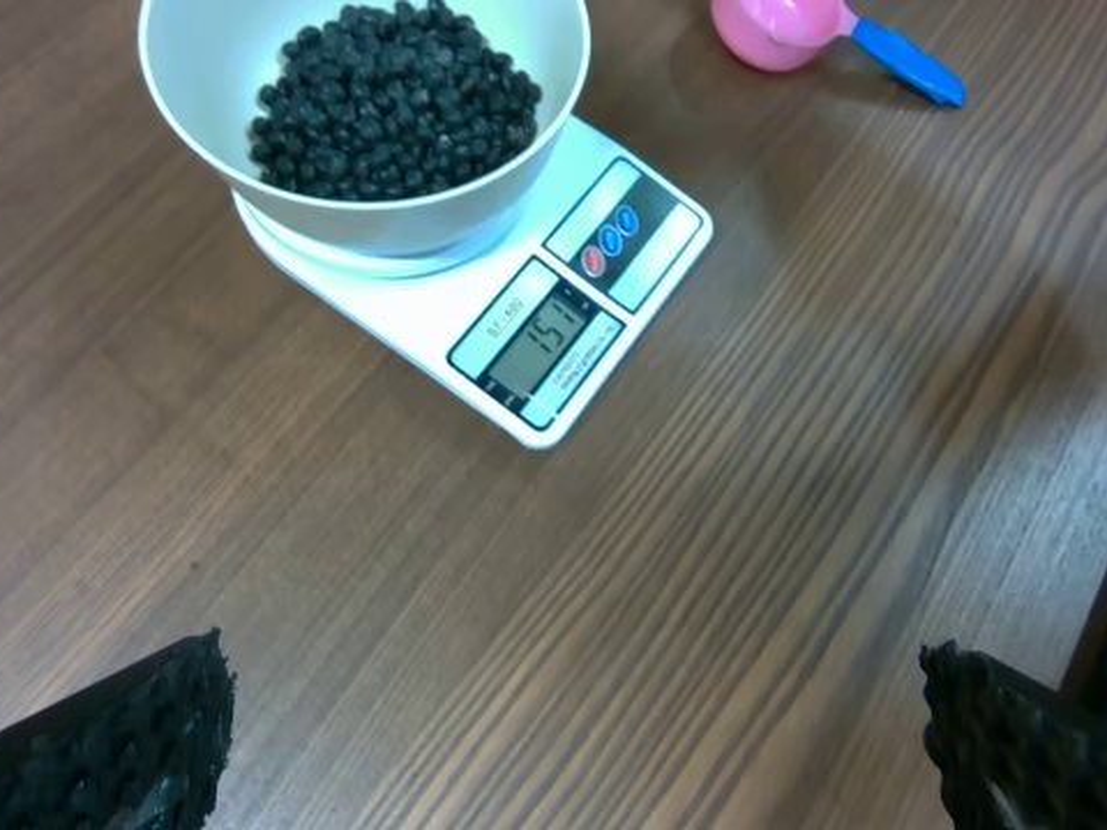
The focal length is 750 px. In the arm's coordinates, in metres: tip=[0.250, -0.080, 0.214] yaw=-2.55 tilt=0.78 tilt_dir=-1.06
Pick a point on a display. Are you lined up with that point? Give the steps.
Display: at (533, 353)
Where the gripper would land if lowered straight down: (546, 670)
Error right in the image ≈ -0.010 m
Error up in the image ≈ 0.136 m
Image right, in the arm's axes = (cos(yaw), sin(yaw)) = (cos(-2.55), sin(-2.55)) = (-0.830, -0.558)
Image up, in the arm's axes = (-sin(yaw), cos(yaw)) = (0.558, -0.830)
Move = error right × image right + error up × image up = -0.010 × (-0.830, -0.558) + 0.136 × (0.558, -0.830) = (0.084, -0.107) m
New position = tip + move = (0.250, -0.080) + (0.084, -0.107) = (0.334, -0.187) m
Length of the move = √(0.084² + (-0.107)²) = 0.136 m
Lined up (within 0.02 m)? 0.136 ≥ 0.02, so no
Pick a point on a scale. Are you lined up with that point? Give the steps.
Scale: at (517, 312)
Where the gripper would land if lowered straight down: (546, 670)
Error right in the image ≈ -0.019 m
Error up in the image ≈ 0.155 m
Image right, in the arm's axes = (cos(yaw), sin(yaw)) = (cos(-2.55), sin(-2.55)) = (-0.830, -0.558)
Image up, in the arm's axes = (-sin(yaw), cos(yaw)) = (0.558, -0.830)
Move = error right × image right + error up × image up = -0.019 × (-0.830, -0.558) + 0.155 × (0.558, -0.830) = (0.102, -0.118) m
New position = tip + move = (0.250, -0.080) + (0.102, -0.118) = (0.352, -0.198) m
Length of the move = √(0.102² + (-0.118)²) = 0.156 m
Lined up (within 0.02 m)? 0.156 ≥ 0.02, so no
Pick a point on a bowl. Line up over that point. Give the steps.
Bowl: at (211, 42)
Where the gripper would land if lowered straight down: (546, 670)
Error right in the image ≈ -0.148 m
Error up in the image ≈ 0.243 m
Image right, in the arm's axes = (cos(yaw), sin(yaw)) = (cos(-2.55), sin(-2.55)) = (-0.830, -0.558)
Image up, in the arm's axes = (-sin(yaw), cos(yaw)) = (0.558, -0.830)
Move = error right × image right + error up × image up = -0.148 × (-0.830, -0.558) + 0.243 × (0.558, -0.830) = (0.258, -0.119) m
New position = tip + move = (0.250, -0.080) + (0.258, -0.119) = (0.508, -0.199) m
Length of the move = √(0.258² + (-0.119)²) = 0.284 m
Already lined up (within 0.02 m)? 0.284 ≥ 0.02, so no
